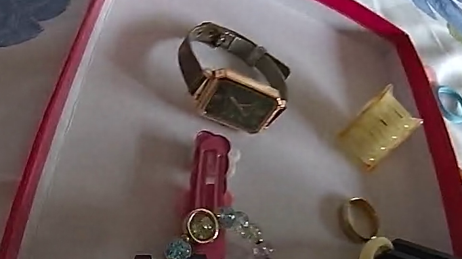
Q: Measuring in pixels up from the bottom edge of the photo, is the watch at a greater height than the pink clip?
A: Yes
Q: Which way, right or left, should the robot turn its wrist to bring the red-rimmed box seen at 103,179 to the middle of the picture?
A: Left
